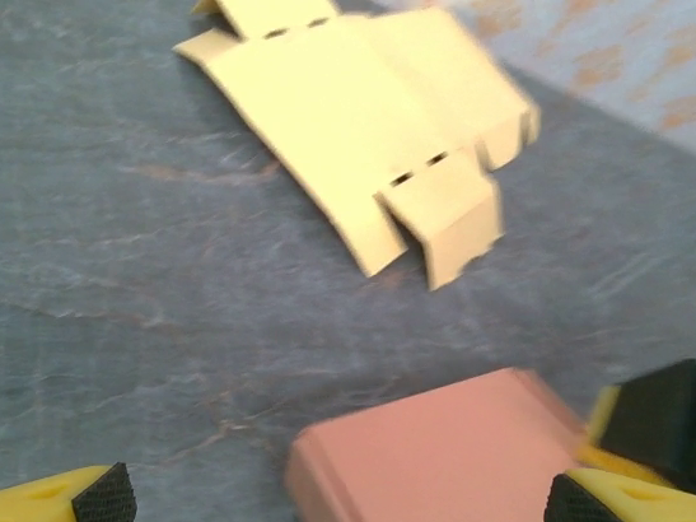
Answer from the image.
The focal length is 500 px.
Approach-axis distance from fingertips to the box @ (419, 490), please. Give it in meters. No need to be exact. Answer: 0.09 meters in the pointing direction.
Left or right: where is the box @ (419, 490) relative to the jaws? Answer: Right, judging by the image.
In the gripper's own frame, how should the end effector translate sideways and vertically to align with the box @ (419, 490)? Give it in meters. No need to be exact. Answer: Go 0.03 meters to the right and 0.09 meters down.
